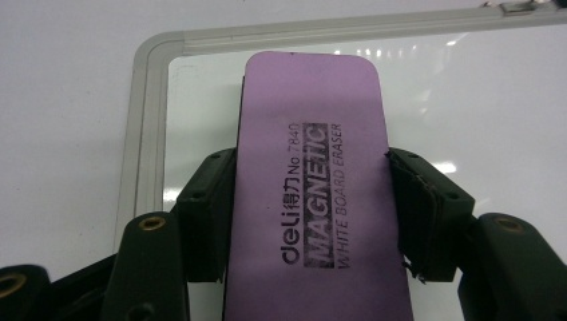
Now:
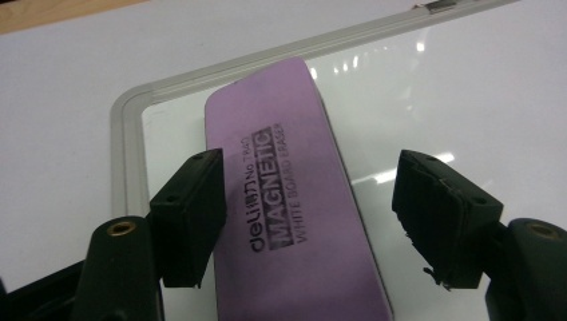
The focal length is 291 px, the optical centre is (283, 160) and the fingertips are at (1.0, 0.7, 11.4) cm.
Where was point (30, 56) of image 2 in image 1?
out of view
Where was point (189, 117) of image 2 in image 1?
[221, 78]
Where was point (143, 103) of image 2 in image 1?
[172, 52]
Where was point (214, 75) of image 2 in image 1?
[255, 37]
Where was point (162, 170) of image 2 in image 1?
[184, 130]
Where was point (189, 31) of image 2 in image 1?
out of view
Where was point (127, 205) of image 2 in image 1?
[140, 162]
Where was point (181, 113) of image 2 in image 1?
[212, 71]
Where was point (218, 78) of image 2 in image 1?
[259, 41]
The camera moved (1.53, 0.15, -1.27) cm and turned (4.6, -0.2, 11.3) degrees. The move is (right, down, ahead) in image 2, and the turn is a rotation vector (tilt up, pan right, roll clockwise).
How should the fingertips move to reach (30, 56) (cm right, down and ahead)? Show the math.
Same point in image 1: out of view, so can't triangulate
Depth by eye ≈ 22.0 cm
Right of the camera ≈ -19.4 cm
Down from the camera ≈ -7.9 cm
From the fingertips = (right, down, depth) - fingertips = (-19.4, -7.9, 22.0) - (1.0, 0.7, 11.4) = (-20.4, -8.6, 10.6) cm
Is that point where the fingertips would close? no
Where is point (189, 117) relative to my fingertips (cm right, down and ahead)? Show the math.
Same point in image 1: (221, 78)
Lens distortion: small
Corrected for the turn = (221, 78) rotated by (-4.6, 0.2, -11.3) degrees = (211, 116)
Disparity in x = 211 - 189 = 22 px
Pixels from centre = 211 - 283 = -72 px
Depth = (focal length · move right - pixels from centre · move ahead) / disparity = (291 · 1.53 - (-72) · (-1.27)) / 22 = (445.23 - 91.44) / 22 = 353.79 / 22 = 16.1 cm
Right of the camera = (x - centre x) · depth / focal length = (189 - 283) · 16.1 / 291 = -5.2 cm
Down from the camera = (y - centre y) · depth / focal length = (117 - 160) · 16.1 / 291 = -2.4 cm
From the fingertips = (right, down, depth) - fingertips = (-5.2, -2.4, 16.1) - (1.0, 0.7, 11.4) = (-6.2, -3.1, 4.7) cm
Is that point where the fingertips would close? no
